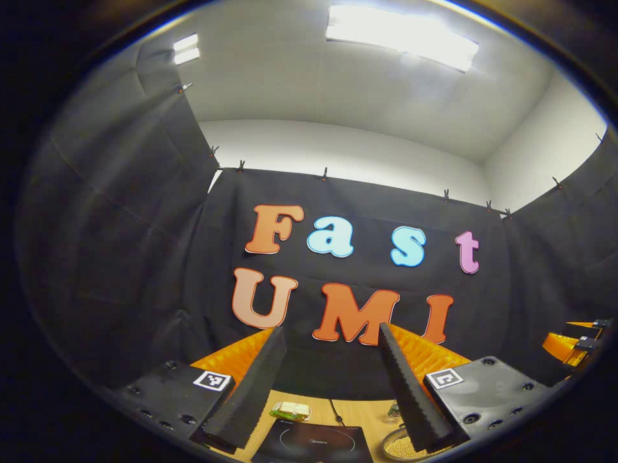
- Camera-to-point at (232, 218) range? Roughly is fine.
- It's about 104 centimetres away.
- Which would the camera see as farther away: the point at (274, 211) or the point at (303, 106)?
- The point at (303, 106), it's more distant.
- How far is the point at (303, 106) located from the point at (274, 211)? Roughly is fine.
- That's roughly 171 centimetres.
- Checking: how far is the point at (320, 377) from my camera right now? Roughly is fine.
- 66 centimetres from the camera.
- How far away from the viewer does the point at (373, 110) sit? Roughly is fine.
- Around 172 centimetres.
